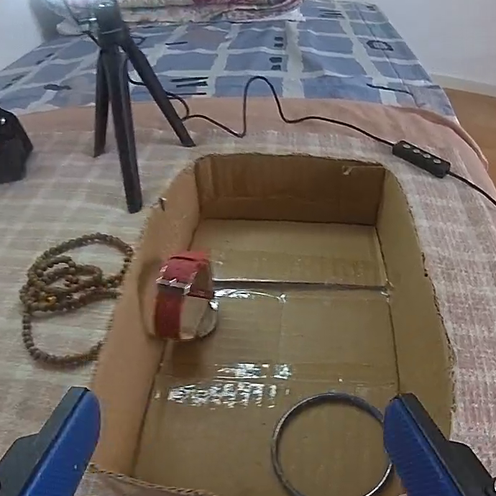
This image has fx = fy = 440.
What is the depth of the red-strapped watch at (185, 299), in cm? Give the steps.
Physical span: about 5.5 cm
Opposite edges: (185, 251), (185, 340)
Span in the image = 340 - 251 = 89 px
Depth = focal length * physical span / span in the image = 440 * 5.5 / 89 = 27.2 cm
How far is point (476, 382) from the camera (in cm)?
25.8
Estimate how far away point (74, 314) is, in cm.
31.9
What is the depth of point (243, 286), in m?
0.32
